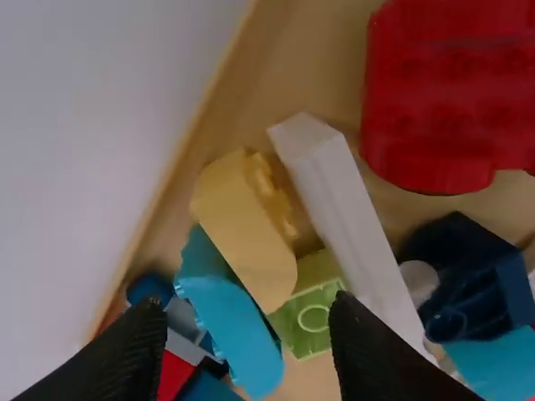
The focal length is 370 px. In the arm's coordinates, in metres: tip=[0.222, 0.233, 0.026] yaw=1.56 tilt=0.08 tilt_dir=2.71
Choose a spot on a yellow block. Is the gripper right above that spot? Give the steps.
Yellow block: at (238, 231)
Going straight down, the gripper lands at: (243, 266)
Offset right in the image ≈ -0.001 m
Offset up in the image ≈ 0.012 m
Image right, in the arm's axes = (cos(yaw), sin(yaw)) = (cos(1.56), sin(1.56)) = (0.011, 1.000)
Image up, in the arm's axes = (-sin(yaw), cos(yaw)) = (-1.000, 0.011)
Move = offset right × image right + offset up × image up = -0.001 × (0.011, 1.000) + 0.012 × (-1.000, 0.011) = (-0.012, -0.001) m
Goal = tip + move = (0.222, 0.233) + (-0.012, -0.001) = (0.210, 0.232) m
Distance to move = √((-0.012)² + (-0.001)²) = 0.012 m
Lined up (within 0.02 m)? 0.012 < 0.02, so yes
